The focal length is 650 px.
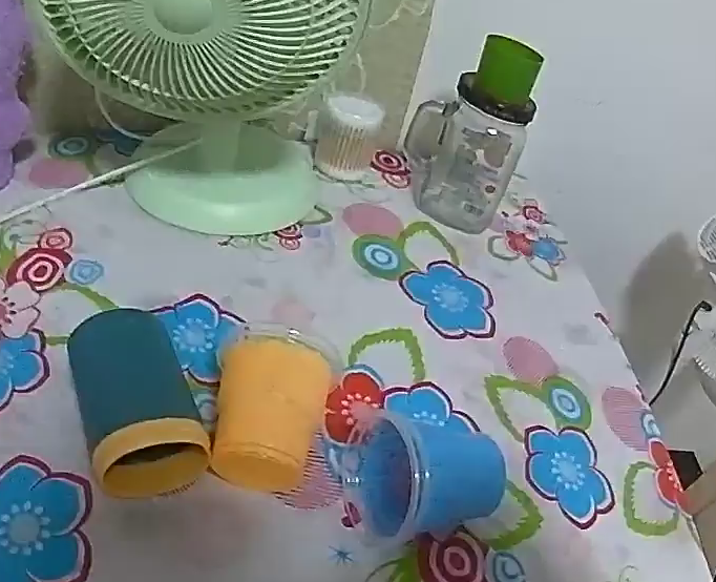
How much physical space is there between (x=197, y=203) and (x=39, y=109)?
0.220m

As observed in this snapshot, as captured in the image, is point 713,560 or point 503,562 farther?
point 713,560

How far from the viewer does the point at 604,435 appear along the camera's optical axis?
0.494m

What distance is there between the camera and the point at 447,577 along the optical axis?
1.197 ft

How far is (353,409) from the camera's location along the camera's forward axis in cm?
43.8

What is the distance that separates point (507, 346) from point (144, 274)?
298 mm

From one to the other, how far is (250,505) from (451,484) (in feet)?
0.396

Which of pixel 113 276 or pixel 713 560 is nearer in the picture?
pixel 113 276

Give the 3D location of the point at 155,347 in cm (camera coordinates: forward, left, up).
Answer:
(36.8, 11.9, -3.2)

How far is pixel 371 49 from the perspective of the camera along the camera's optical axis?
0.640m

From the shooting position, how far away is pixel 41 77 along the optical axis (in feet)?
1.852

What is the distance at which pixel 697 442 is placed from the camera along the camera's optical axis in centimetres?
144.1

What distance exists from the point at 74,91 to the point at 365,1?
0.344 metres

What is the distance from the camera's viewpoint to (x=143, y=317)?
38.3cm

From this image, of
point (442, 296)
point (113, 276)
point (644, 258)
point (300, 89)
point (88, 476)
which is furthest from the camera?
point (644, 258)

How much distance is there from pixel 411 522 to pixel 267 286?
0.783 feet

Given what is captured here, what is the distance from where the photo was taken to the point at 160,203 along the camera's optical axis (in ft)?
1.761

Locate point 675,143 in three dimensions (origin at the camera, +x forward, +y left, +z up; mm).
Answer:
(791, -437, 222)

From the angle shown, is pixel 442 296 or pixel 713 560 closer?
pixel 442 296

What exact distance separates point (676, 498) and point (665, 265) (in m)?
0.570

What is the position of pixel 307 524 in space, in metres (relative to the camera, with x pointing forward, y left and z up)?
(0.365, 0.028, -0.138)

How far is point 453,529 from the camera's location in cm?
39.0

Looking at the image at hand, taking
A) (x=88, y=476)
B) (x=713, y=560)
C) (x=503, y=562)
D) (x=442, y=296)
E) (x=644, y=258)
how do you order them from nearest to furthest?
1. (x=88, y=476)
2. (x=503, y=562)
3. (x=442, y=296)
4. (x=644, y=258)
5. (x=713, y=560)
